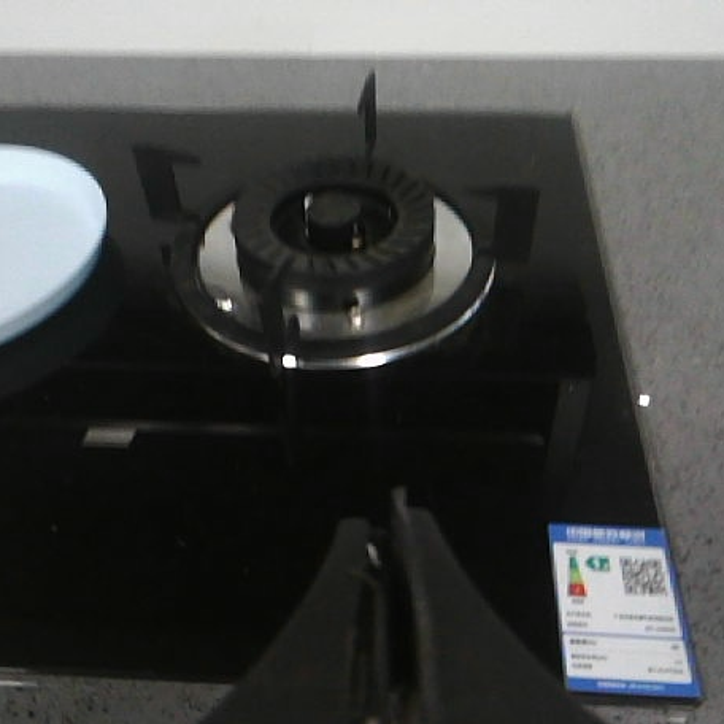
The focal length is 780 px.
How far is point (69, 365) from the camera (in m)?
0.387
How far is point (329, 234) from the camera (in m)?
0.406
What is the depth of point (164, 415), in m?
0.365
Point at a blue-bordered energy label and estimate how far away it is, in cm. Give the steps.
Pixel: (620, 631)
Edges: (615, 525), (634, 696)
Size in the image = √((634 − 615)² + (696 − 525)²) = 172 px
Actual size ≈ 6.6 cm
Depth = focal length × actual size / size in the image = 780 × 6.6 / 172 = 29.9 cm
